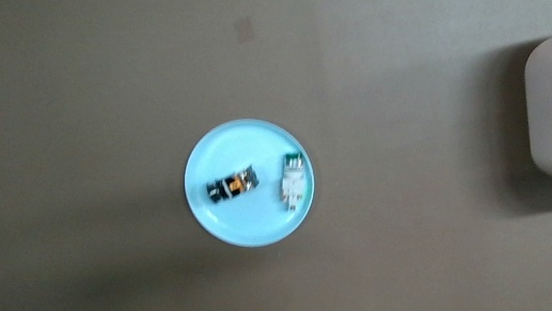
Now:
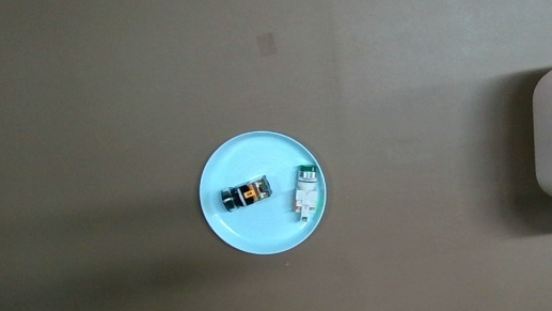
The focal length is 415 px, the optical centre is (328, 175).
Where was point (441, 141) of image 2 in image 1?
[431, 122]
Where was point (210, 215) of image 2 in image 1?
[197, 208]
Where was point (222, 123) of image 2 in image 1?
[203, 114]
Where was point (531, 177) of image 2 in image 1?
[526, 155]
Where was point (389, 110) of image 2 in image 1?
[375, 92]
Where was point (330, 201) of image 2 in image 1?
[319, 189]
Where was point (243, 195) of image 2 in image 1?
[229, 186]
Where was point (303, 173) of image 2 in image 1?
[289, 161]
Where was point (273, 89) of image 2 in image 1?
[254, 76]
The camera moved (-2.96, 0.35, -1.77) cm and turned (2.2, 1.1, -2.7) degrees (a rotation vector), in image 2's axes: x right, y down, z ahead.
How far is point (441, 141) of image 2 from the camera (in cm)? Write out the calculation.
Same point in image 1: (431, 122)
Lens distortion: small
Without the rotation = (431, 122) rotated by (-2.2, -1.1, 2.7) degrees = (424, 143)
Disparity in x = 424 − 441 = -17 px
Pixels from centre = 424 − 328 = 96 px
Depth = (focal length × move right − pixels from centre × move ahead) / disparity = (415 × (-2.96) − 96 × (-1.77)) / (-17) = (-1228.4 − (-169.92)) / (-17) = -1058.48 / (-17) = 62.3 cm
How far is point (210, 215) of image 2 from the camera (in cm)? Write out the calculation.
Same point in image 1: (197, 208)
Lens distortion: small
Without the rotation = (197, 208) rotated by (-2.2, -1.1, 2.7) degrees = (186, 218)
Disparity in x = 186 − 210 = -24 px
Pixels from centre = 186 − 328 = -142 px
Depth = (focal length × move right − pixels from centre × move ahead) / disparity = (415 × (-2.96) − (-142) × (-1.77)) / (-24) = (-1228.4 − 251.34) / (-24) = -1479.74 / (-24) = 61.7 cm
